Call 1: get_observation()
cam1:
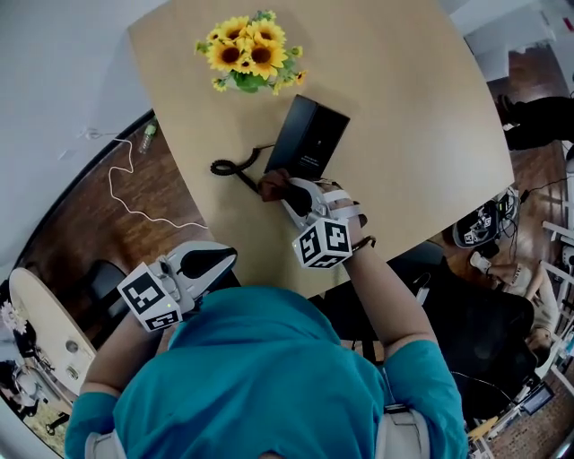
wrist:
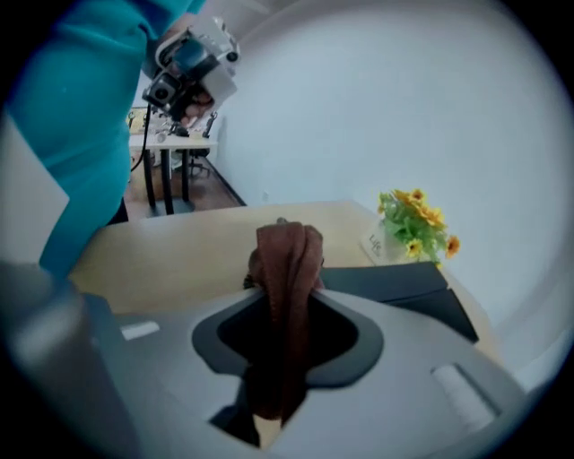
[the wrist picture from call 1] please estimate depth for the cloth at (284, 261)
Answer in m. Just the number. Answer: 0.098
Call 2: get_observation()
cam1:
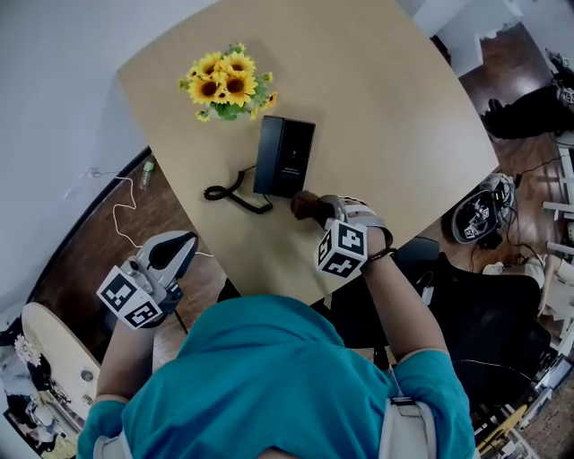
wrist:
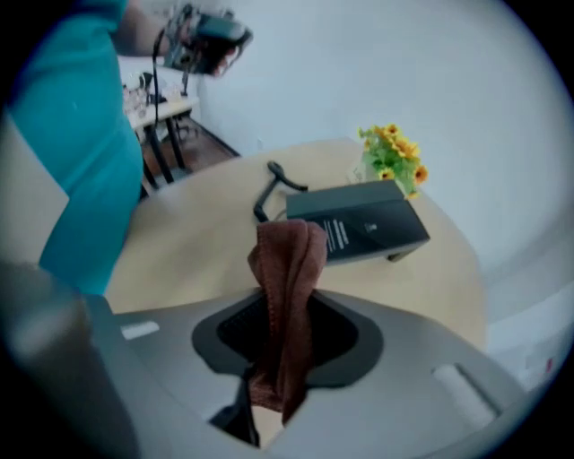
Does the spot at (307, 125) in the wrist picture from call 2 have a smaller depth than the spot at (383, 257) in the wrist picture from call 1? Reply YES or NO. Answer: NO.
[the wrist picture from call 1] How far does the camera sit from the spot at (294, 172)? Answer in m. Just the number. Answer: 1.001
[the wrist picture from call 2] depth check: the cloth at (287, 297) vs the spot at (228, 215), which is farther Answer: spot at (228, 215)
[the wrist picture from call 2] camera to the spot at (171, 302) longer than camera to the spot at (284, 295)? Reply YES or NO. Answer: YES.
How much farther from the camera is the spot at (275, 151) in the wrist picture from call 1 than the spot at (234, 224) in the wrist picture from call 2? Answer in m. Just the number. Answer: 0.917
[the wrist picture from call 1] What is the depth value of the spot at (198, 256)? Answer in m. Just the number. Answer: 0.151
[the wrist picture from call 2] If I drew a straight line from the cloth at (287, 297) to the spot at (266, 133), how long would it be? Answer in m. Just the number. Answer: 1.286
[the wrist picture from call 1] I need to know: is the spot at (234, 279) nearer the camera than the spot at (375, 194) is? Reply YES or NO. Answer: YES.
